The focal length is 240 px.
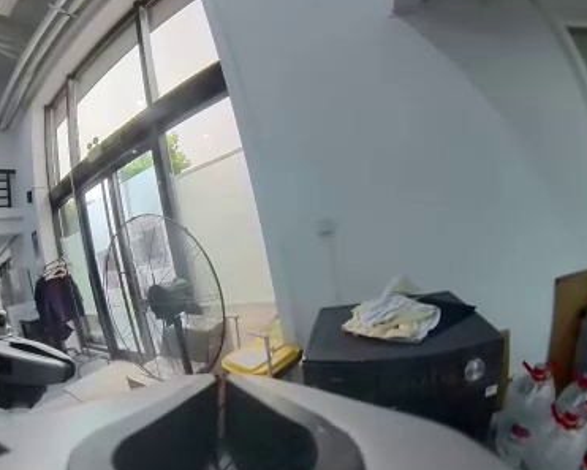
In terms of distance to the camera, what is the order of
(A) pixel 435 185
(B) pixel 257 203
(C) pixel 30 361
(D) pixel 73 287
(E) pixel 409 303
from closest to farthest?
(C) pixel 30 361, (E) pixel 409 303, (A) pixel 435 185, (B) pixel 257 203, (D) pixel 73 287

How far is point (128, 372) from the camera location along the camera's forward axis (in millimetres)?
2021

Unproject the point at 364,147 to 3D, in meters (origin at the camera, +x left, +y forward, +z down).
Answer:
(-0.400, 1.327, -0.472)

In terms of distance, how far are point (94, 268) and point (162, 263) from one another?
53.43 inches

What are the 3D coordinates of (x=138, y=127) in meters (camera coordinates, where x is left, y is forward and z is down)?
(1.484, 1.984, -1.148)

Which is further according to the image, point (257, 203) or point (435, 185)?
point (257, 203)

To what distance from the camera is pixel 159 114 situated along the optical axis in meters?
1.924

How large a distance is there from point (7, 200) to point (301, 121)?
17.916ft

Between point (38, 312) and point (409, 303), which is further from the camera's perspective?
point (38, 312)

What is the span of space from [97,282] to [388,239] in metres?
3.340

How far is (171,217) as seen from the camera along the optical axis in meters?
2.035

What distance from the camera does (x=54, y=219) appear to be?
2.633m

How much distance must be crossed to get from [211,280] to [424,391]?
181.1 cm

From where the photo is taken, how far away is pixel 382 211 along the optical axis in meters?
1.328

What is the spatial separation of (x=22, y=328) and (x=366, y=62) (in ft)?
18.799

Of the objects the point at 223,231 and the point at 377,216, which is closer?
the point at 377,216

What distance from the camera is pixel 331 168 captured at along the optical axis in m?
1.377

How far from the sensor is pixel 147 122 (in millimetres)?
1956

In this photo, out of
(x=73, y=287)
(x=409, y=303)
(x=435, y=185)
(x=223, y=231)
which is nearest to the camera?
(x=409, y=303)

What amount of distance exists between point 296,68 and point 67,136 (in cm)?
356.6

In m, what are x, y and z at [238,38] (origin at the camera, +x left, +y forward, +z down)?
(0.300, 1.455, -1.416)

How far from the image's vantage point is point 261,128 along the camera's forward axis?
145.6cm

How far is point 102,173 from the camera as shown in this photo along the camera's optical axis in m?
2.271
